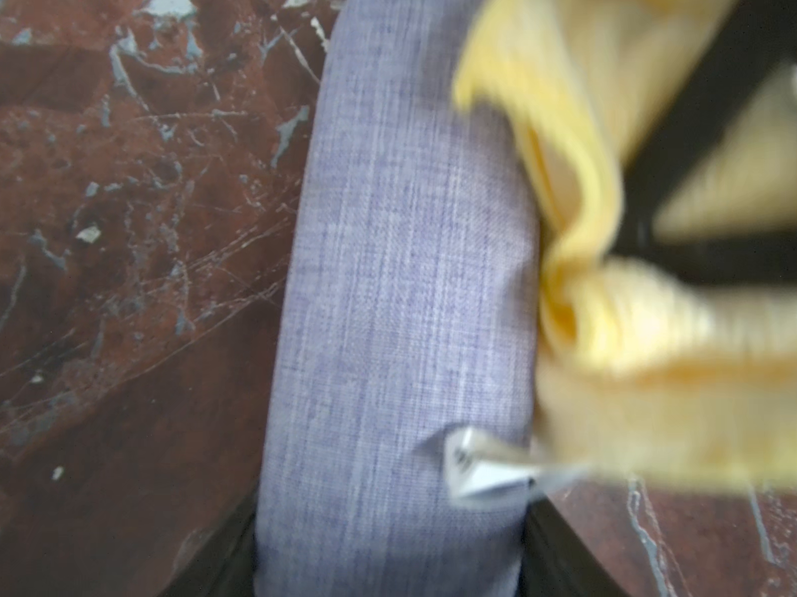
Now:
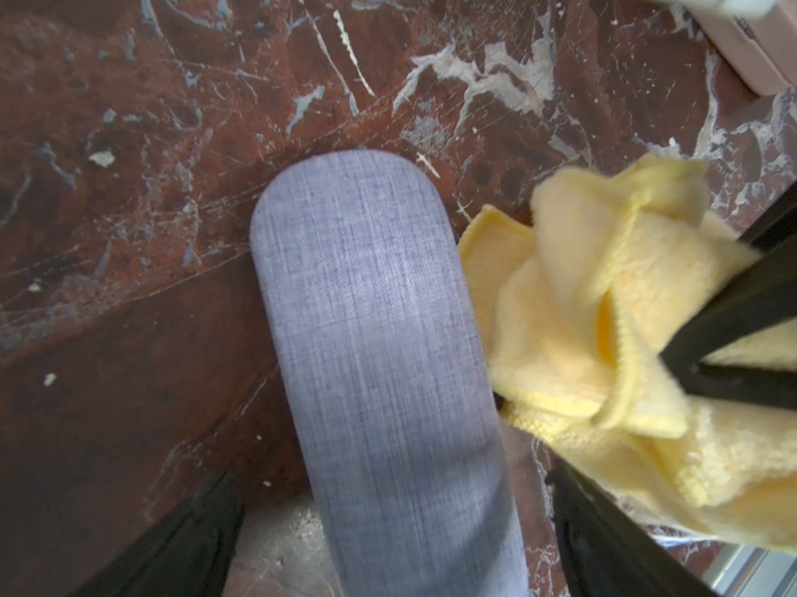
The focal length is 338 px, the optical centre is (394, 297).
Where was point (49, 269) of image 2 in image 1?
[48, 358]
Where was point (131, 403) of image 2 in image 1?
[137, 492]
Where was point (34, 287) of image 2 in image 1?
[37, 378]
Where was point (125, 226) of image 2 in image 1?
[115, 301]
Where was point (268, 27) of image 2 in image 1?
[241, 56]
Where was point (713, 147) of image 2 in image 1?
out of view
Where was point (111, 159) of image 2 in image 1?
[97, 233]
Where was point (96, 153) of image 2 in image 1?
[83, 230]
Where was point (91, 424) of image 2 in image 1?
[100, 518]
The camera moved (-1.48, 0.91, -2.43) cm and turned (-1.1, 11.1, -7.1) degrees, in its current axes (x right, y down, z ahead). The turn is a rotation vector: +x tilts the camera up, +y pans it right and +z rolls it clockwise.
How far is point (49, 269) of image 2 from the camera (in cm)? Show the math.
Same point in image 1: (48, 358)
Lens distortion: small
Without the rotation = (48, 358) rotated by (1.1, -11.1, 7.1) degrees = (-127, 307)
Shift in x = -127 − 49 = -176 px
Pixels from centre = -127 − 394 = -521 px
Depth = (focal length × move right − pixels from centre × move ahead) / shift = (338 × (-1.48) − (-521) × (-2.43)) / (-176) = (-500.24 − 1266.03) / (-176) = -1766.27 / (-176) = 10.0 cm
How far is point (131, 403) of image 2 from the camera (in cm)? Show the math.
Same point in image 1: (137, 492)
Lens distortion: small, but non-square pixels can throw off triangulation
Depth by eye ≈ 10.6 cm
